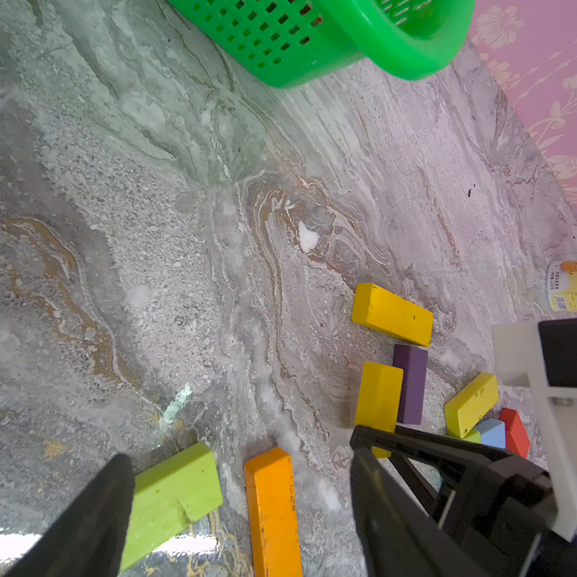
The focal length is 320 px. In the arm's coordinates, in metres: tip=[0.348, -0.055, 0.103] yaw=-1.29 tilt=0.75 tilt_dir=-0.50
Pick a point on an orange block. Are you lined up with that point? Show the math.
Orange block: pixel (271, 515)
Spot straight below the gripper: (149, 392)
Gap right in the image ≈ 0.069 m
Gap up in the image ≈ -0.076 m
Image right, in the arm's axes = (cos(yaw), sin(yaw)) = (cos(-1.29), sin(-1.29)) = (0.277, -0.961)
Image up, in the arm's axes = (-sin(yaw), cos(yaw)) = (0.961, 0.277)
Move = gap right × image right + gap up × image up = 0.069 × (0.277, -0.961) + (-0.076) × (0.961, 0.277) = (-0.054, -0.087) m
Target = tip + move = (0.348, -0.055) + (-0.054, -0.087) = (0.294, -0.142) m
Distance to move = √((-0.054)² + (-0.087)²) = 0.102 m
Lined up (within 0.02 m)? 0.102 ≥ 0.02, so no
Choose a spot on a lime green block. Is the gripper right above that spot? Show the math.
Lime green block: pixel (174, 494)
Spot straight below the gripper: (149, 392)
Gap right in the image ≈ 0.008 m
Gap up in the image ≈ -0.046 m
Image right, in the arm's axes = (cos(yaw), sin(yaw)) = (cos(-1.29), sin(-1.29)) = (0.277, -0.961)
Image up, in the arm's axes = (-sin(yaw), cos(yaw)) = (0.961, 0.277)
Move = gap right × image right + gap up × image up = 0.008 × (0.277, -0.961) + (-0.046) × (0.961, 0.277) = (-0.042, -0.020) m
Target = tip + move = (0.348, -0.055) + (-0.042, -0.020) = (0.306, -0.075) m
Distance to move = √((-0.042)² + (-0.020)²) = 0.047 m
Lined up (within 0.02 m)? 0.047 ≥ 0.02, so no
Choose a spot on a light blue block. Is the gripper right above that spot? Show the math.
Light blue block: pixel (492, 433)
Spot straight below the gripper: (149, 392)
Gap right in the image ≈ 0.366 m
Gap up in the image ≈ -0.093 m
Image right, in the arm's axes = (cos(yaw), sin(yaw)) = (cos(-1.29), sin(-1.29)) = (0.277, -0.961)
Image up, in the arm's axes = (-sin(yaw), cos(yaw)) = (0.961, 0.277)
Move = gap right × image right + gap up × image up = 0.366 × (0.277, -0.961) + (-0.093) × (0.961, 0.277) = (0.012, -0.377) m
Target = tip + move = (0.348, -0.055) + (0.012, -0.377) = (0.360, -0.432) m
Distance to move = √(0.012² + (-0.377)²) = 0.377 m
Lined up (within 0.02 m)? 0.377 ≥ 0.02, so no
